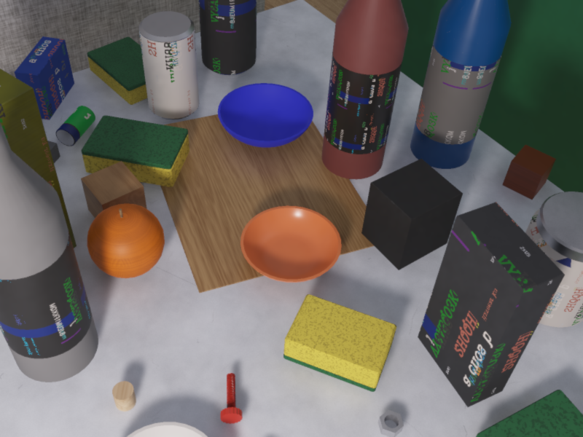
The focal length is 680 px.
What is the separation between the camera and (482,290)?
1.786 ft

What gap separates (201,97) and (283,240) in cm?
28.2

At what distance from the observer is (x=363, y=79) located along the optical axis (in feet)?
2.36

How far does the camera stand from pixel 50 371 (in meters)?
0.61

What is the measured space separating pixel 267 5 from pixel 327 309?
2.39 meters

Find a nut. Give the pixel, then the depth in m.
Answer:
(393,418), 0.607 m

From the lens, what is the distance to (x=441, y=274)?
59.5cm

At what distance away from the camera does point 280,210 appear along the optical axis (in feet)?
2.46

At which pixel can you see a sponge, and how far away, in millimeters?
[121,68], 909 millimeters

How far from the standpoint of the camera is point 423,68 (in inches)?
47.62

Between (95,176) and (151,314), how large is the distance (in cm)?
16.9

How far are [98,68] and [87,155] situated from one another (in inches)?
7.64

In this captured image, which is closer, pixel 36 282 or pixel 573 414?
pixel 36 282

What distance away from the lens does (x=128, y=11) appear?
42.55 inches

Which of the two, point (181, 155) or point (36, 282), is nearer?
point (36, 282)

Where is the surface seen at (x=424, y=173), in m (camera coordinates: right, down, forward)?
(0.139, -0.047, 0.718)

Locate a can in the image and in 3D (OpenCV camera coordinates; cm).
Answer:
[170,64], at (-14.6, -18.5, 82.2)

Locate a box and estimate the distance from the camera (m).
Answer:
(410,213), 0.677 m

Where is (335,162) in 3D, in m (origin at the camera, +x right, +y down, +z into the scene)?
(0.052, -0.066, 0.815)

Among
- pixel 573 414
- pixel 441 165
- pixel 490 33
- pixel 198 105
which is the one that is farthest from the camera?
pixel 198 105

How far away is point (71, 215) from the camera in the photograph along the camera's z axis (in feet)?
2.51
